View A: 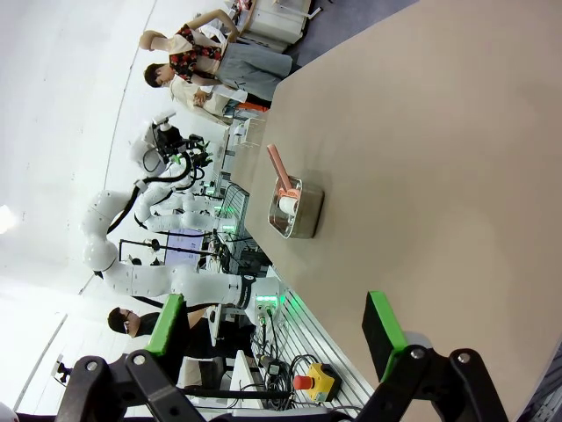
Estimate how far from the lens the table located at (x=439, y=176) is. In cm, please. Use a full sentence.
Seen from the camera, the table located at (x=439, y=176) lies at a depth of 35.9 cm.

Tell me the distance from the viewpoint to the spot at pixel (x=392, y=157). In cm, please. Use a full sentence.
In camera coordinates, the spot at pixel (x=392, y=157) has a depth of 45.8 cm.

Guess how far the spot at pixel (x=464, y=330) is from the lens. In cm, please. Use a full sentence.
Seen from the camera, the spot at pixel (x=464, y=330) lies at a depth of 27.9 cm.

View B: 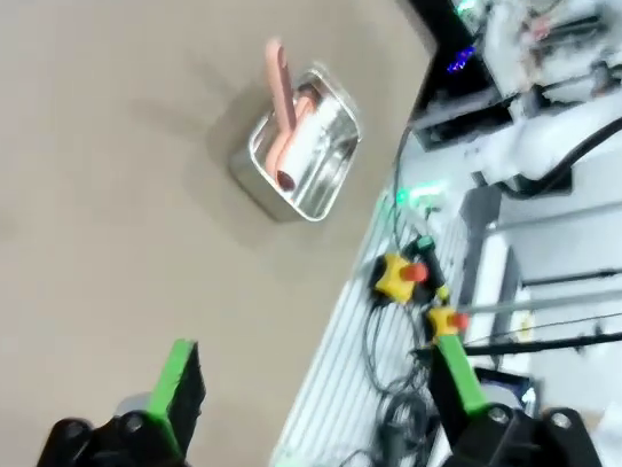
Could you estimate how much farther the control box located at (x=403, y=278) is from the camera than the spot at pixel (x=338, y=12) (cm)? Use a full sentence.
How much farther the control box located at (x=403, y=278) is than the spot at pixel (x=338, y=12) from the camera: 15.2 cm.

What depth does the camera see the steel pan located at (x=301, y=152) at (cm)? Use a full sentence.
The distance between the lens and the steel pan located at (x=301, y=152) is 49.9 cm.

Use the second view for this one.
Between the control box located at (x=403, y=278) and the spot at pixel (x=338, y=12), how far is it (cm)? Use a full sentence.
Between the spot at pixel (x=338, y=12) and the control box located at (x=403, y=278), the distance is 52.3 cm.

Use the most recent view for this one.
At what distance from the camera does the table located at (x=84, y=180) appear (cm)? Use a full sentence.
The scene depth at the table located at (x=84, y=180) is 34.1 cm.

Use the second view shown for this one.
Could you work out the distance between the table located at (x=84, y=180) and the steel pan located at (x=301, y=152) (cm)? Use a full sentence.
The distance of the table located at (x=84, y=180) from the steel pan located at (x=301, y=152) is about 25.7 cm.

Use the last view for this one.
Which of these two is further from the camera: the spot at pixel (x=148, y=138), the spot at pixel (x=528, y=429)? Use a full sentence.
Ranking the spot at pixel (x=148, y=138) and the spot at pixel (x=528, y=429) by depth, the farther comes out as the spot at pixel (x=148, y=138).

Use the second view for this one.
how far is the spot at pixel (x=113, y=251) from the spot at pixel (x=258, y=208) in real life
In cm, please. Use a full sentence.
Measured point to point, the spot at pixel (x=258, y=208) and the spot at pixel (x=113, y=251) are 18.2 cm apart.

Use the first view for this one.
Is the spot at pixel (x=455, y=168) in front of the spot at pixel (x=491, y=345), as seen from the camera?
No.

